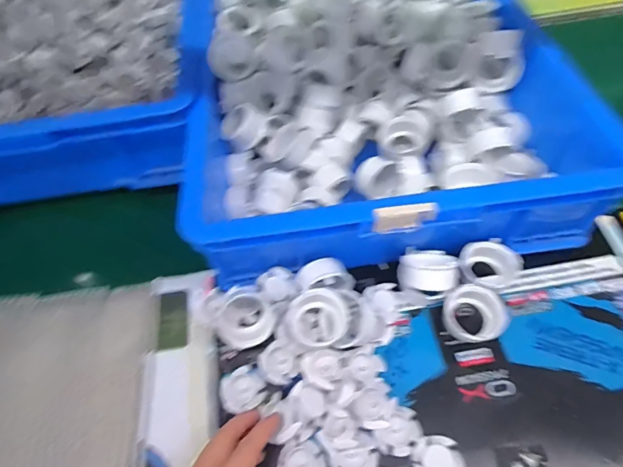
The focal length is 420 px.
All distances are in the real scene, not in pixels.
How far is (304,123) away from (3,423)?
1.471 ft

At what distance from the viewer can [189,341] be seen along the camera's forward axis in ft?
1.42

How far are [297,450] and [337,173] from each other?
0.29m

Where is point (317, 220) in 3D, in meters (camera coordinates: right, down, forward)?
(0.005, -0.012, 0.367)

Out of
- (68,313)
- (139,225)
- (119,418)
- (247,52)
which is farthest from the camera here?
(139,225)

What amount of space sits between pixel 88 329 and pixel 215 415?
0.566 feet

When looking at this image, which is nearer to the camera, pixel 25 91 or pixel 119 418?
pixel 119 418

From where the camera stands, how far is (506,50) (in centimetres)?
49.3

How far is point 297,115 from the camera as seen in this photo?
0.52 m

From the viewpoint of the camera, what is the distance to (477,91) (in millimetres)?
512

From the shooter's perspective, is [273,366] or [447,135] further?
[447,135]

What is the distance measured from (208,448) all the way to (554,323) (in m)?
0.35

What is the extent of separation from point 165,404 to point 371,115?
0.41 m

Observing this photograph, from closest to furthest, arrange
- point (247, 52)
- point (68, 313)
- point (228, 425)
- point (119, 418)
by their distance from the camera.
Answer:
point (228, 425), point (119, 418), point (68, 313), point (247, 52)

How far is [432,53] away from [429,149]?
118 millimetres

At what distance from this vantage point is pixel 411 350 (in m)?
0.41

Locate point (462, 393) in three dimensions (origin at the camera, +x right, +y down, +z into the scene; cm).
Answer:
(14.1, 14.9, 38.9)

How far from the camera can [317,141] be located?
506 millimetres

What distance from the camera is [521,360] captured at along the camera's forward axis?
402 millimetres

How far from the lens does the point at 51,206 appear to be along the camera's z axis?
606 mm

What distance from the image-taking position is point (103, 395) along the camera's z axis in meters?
0.41

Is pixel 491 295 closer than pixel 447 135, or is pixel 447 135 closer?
pixel 491 295

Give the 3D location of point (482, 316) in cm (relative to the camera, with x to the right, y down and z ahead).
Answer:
(17.1, 8.3, 41.7)
